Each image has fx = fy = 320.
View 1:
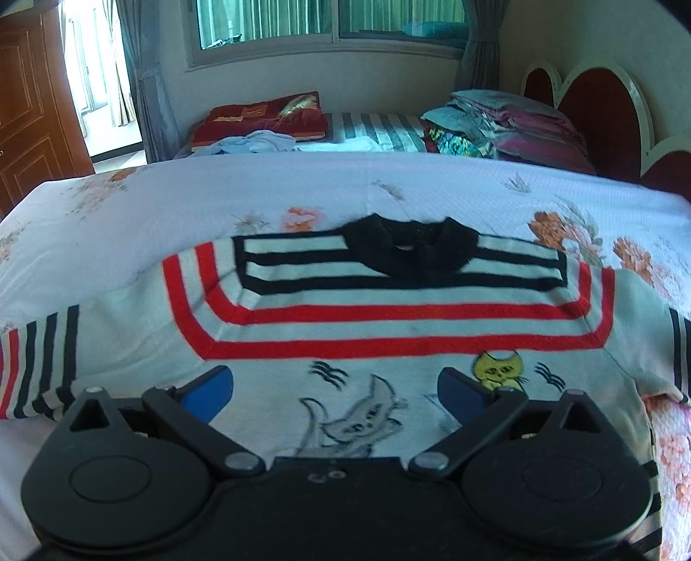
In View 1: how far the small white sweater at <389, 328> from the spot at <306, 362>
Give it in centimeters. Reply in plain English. It's about 7.6 centimeters.
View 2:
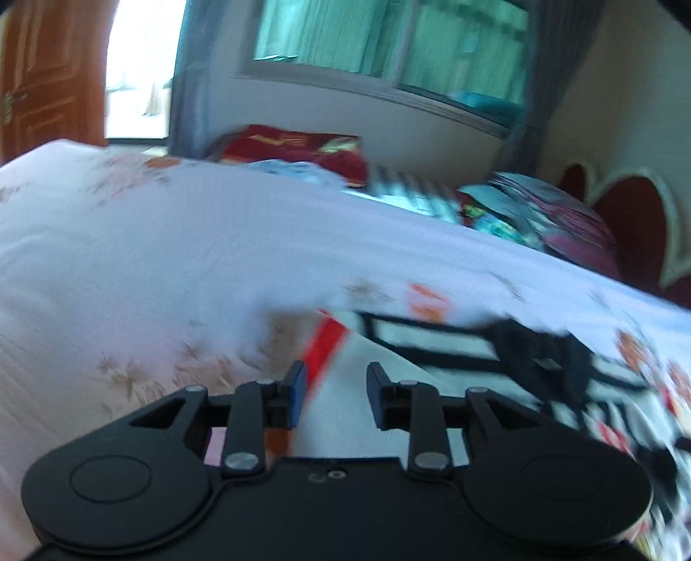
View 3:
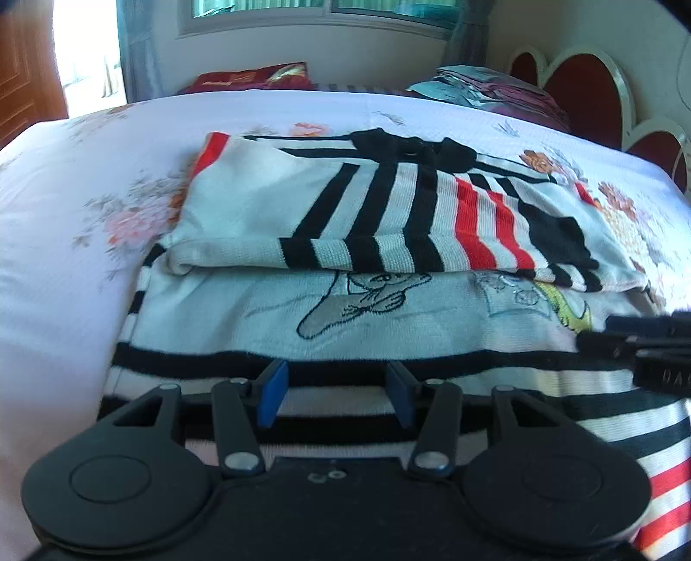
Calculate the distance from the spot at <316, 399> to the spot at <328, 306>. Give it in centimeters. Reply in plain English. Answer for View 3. 5.9 centimeters
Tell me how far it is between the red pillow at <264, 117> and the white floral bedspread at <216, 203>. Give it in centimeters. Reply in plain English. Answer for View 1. 119.6 centimeters or so.
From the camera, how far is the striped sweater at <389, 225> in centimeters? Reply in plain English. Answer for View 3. Estimated at 21.5 centimeters.
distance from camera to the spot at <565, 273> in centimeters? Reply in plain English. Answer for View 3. About 21.7 centimeters.
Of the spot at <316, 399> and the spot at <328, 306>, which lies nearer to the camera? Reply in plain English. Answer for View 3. The spot at <316, 399>, it seems.
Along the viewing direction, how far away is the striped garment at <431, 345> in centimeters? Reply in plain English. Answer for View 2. It's roughly 24.4 centimeters from the lens.
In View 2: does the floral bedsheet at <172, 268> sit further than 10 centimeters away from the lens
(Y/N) Y
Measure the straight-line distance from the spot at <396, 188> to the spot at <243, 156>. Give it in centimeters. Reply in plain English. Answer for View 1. I get 28.5 centimeters.
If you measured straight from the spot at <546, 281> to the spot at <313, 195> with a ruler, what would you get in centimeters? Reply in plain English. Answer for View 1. It comes to 31.7 centimeters.
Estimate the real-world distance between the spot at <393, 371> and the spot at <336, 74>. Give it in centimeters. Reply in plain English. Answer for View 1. Straight line: 178.0 centimeters.
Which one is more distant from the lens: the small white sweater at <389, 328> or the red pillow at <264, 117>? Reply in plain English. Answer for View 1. The farther one is the red pillow.
